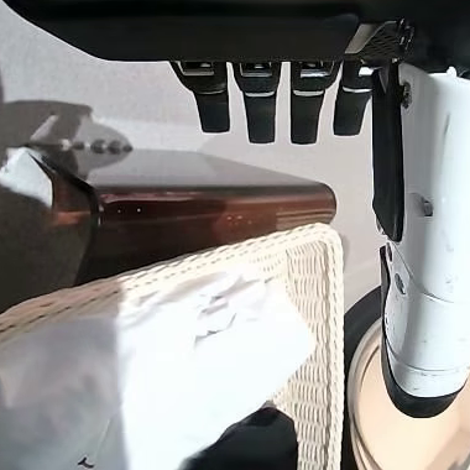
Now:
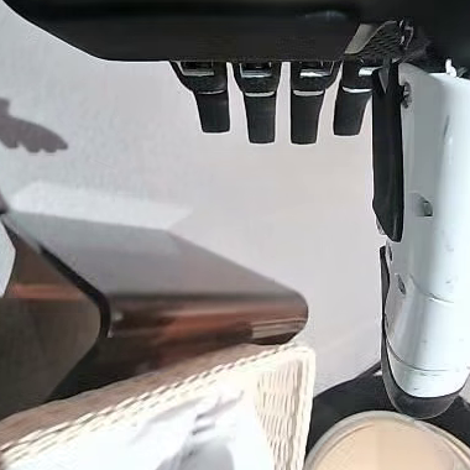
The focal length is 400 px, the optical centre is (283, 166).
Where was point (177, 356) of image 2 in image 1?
[186, 245]
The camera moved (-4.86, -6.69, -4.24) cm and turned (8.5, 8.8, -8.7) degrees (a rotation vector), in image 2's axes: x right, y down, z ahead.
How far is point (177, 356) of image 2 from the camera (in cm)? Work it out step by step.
In image 1: (186, 245)
Lens distortion: small
Without the rotation = (186, 245) rotated by (-8.5, -8.8, 8.7) degrees = (96, 293)
Disparity in x = 96 - 177 = -81 px
Pixels from centre = 96 - 283 = -187 px
Depth = (focal length · move right - pixels from centre · move ahead) / disparity = (400 · (-4.86) - (-187) · (-4.24)) / (-81) = (-1944 - 792.88) / (-81) = -2736.88 / (-81) = 33.8 cm
